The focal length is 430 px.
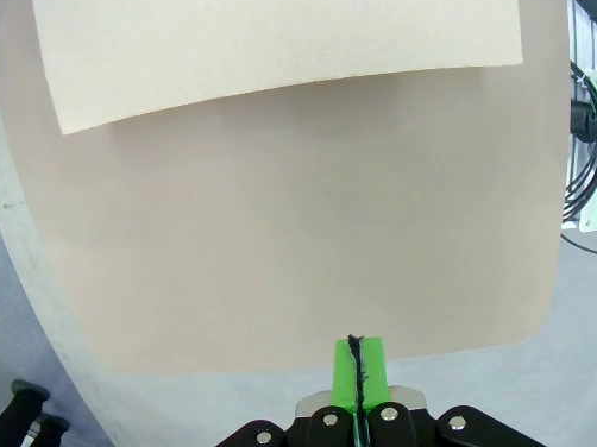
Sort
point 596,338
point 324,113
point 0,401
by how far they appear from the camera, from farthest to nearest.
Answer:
point 0,401
point 596,338
point 324,113

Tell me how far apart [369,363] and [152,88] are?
0.763ft

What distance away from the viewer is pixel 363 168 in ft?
1.304

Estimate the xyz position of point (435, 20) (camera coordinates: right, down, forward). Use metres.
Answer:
(0.086, -0.131, 0.245)

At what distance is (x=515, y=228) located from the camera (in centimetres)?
40.9

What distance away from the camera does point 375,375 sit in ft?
0.438

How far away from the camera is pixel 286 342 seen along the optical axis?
49.1cm

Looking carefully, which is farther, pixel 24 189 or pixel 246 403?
pixel 246 403

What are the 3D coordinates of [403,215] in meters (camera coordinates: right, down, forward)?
(0.103, -0.008, 0.414)

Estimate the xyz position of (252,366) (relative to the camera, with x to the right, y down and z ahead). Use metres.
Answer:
(-0.059, 0.177, 0.513)

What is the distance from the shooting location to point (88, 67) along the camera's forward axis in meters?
0.272

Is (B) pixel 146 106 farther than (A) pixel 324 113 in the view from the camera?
No

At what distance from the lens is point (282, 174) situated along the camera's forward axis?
1.332 ft

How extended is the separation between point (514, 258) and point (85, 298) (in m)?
0.510

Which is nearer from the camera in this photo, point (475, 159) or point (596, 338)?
point (475, 159)

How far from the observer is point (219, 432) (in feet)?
6.154

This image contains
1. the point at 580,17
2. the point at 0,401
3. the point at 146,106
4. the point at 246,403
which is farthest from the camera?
the point at 0,401

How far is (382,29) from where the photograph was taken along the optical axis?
0.250 m

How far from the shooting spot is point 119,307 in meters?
0.492

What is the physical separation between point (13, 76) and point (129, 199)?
0.196 metres

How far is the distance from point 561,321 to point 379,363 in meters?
1.636

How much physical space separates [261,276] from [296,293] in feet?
0.140

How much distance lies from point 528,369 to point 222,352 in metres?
1.520
